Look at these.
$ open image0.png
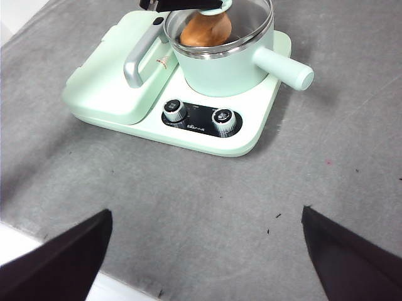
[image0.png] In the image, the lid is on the left.
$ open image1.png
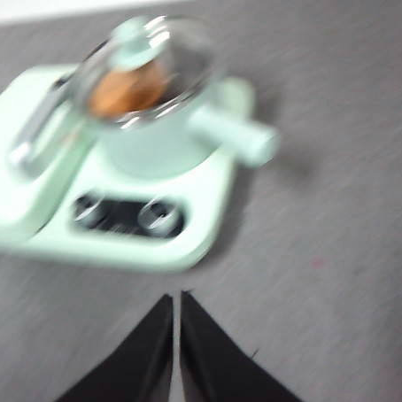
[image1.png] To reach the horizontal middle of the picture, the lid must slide right.
